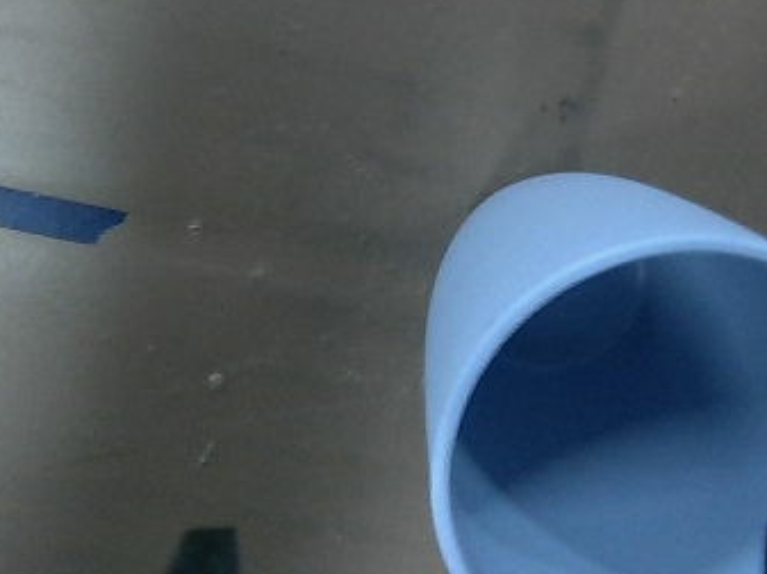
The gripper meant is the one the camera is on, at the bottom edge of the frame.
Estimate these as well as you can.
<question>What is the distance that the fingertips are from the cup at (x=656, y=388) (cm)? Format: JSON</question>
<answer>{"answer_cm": 9.8}</answer>
